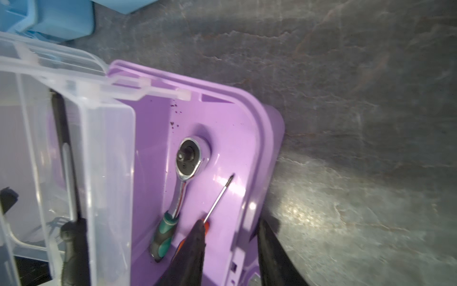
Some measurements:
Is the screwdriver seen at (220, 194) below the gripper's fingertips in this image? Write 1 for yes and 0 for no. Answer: 0
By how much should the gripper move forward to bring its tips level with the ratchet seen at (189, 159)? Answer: approx. 6.3 cm
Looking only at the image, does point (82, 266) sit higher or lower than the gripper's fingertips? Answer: lower
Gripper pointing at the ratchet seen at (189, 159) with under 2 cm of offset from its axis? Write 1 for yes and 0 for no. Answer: 0
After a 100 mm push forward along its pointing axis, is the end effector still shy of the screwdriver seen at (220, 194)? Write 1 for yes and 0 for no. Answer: 0
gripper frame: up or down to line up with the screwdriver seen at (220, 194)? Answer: down
